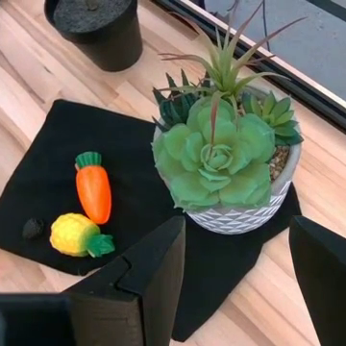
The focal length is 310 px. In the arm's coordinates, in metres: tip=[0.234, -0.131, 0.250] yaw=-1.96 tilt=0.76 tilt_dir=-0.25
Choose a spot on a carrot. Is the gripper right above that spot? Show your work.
Carrot: at (95, 190)
Where the gripper would land: (253, 281)
Error right in the image ≈ -0.185 m
Error up in the image ≈ 0.103 m
Image right, in the arm's axes = (cos(yaw), sin(yaw)) = (cos(-1.96), sin(-1.96)) = (-0.379, -0.925)
Image up, in the arm's axes = (-sin(yaw), cos(yaw)) = (0.925, -0.379)
Move = error right × image right + error up × image up = -0.185 × (-0.379, -0.925) + 0.103 × (0.925, -0.379) = (0.165, 0.132) m
Target = tip + move = (0.234, -0.131) + (0.165, 0.132) = (0.399, 0.001) m
Distance to move = √(0.165² + 0.132²) = 0.211 m
Lined up (within 0.02 m)? 0.211 ≥ 0.02, so no
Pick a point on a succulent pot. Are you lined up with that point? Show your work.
Succulent pot: at (230, 182)
Where the gripper would land: (253, 281)
Error right in the image ≈ -0.012 m
Error up in the image ≈ 0.064 m
Image right, in the arm's axes = (cos(yaw), sin(yaw)) = (cos(-1.96), sin(-1.96)) = (-0.379, -0.925)
Image up, in the arm's axes = (-sin(yaw), cos(yaw)) = (0.925, -0.379)
Move = error right × image right + error up × image up = -0.012 × (-0.379, -0.925) + 0.064 × (0.925, -0.379) = (0.064, -0.013) m
Target = tip + move = (0.234, -0.131) + (0.064, -0.013) = (0.298, -0.144) m
Distance to move = √(0.064² + (-0.013)²) = 0.065 m
Lined up (within 0.02 m)? 0.065 ≥ 0.02, so no
